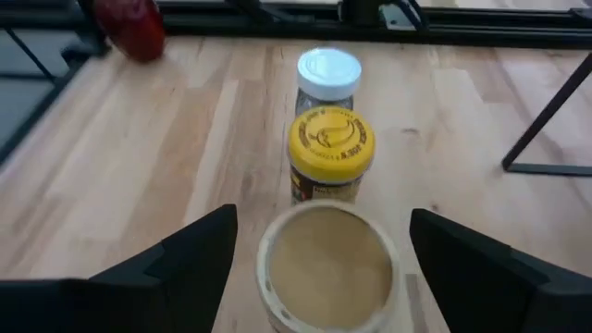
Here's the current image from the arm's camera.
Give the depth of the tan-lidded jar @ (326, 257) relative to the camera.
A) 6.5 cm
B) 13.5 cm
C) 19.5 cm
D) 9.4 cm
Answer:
B)
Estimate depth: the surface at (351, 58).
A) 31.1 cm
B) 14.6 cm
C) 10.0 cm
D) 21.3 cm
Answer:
D)
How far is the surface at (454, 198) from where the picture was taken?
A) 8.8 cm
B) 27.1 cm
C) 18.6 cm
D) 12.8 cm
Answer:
B)
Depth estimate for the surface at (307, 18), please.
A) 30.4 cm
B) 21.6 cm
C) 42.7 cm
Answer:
C)
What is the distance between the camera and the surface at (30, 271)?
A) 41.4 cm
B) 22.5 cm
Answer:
B)
